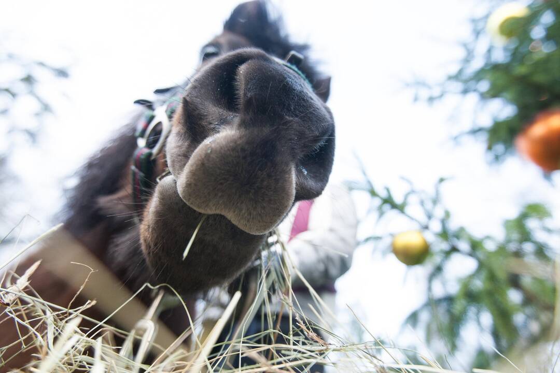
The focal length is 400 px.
Operator: Ignore everything else; how wide is the halter strap located at (151, 145)? (Unit: inches)
Robot: 1.1 inches
Operator: Can u tell how long the halter buckle located at (153, 127) is
(Unit: inches)
Robot: 2.4 inches
Operator: The hay strand in mouth located at (193, 238) — how wide is it in reality? (Unit: inches)
Robot: 0.1 inches
Operator: I'd like the distance from the camera to the hay strand in mouth located at (193, 238). (Unit: inches)
Robot: 11.7 inches
Operator: Distance from the hay strand in mouth located at (193, 238) to the halter strap located at (151, 145)? (Unit: inches)
Robot: 7.3 inches
